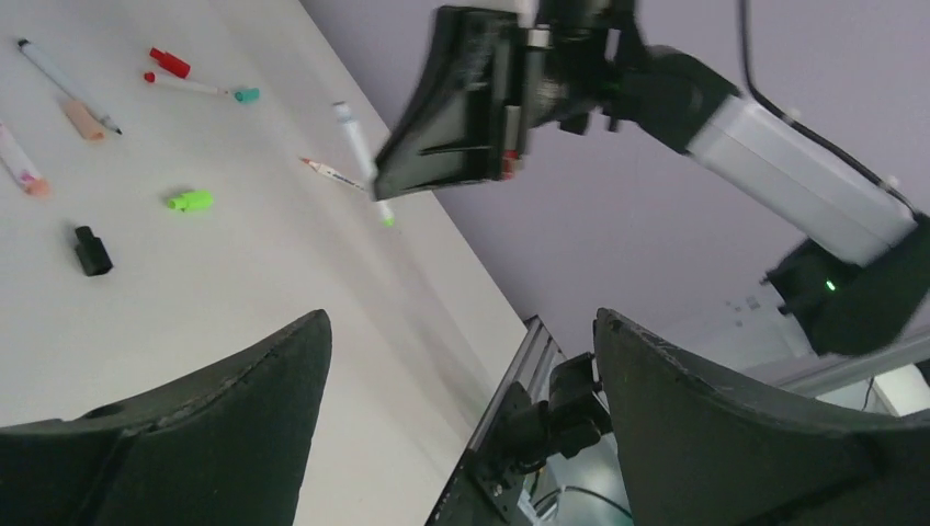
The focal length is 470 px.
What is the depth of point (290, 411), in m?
0.11
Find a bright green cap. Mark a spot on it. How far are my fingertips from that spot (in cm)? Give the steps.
Where the fingertips would meet: pixel (462, 321), depth ≈ 14.9 cm
Bright green cap: pixel (195, 199), depth ≈ 39.6 cm
Ahead = object depth - fingertip depth = 39.6 - 14.9 = 24.7 cm
Right of the fingertips ≈ -22.8 cm
Down from the fingertips ≈ -7.3 cm
Total distance = sqrt(ahead^2 + right^2 + down^2) = sqrt(24.7^2 + (-22.8)^2 + (-7.3)^2) = 34.4 cm
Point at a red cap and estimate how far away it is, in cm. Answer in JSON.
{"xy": [172, 65], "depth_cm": 45.8}
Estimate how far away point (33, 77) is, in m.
0.35
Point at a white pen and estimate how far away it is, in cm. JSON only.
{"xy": [30, 49], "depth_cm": 35.2}
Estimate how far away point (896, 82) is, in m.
0.61
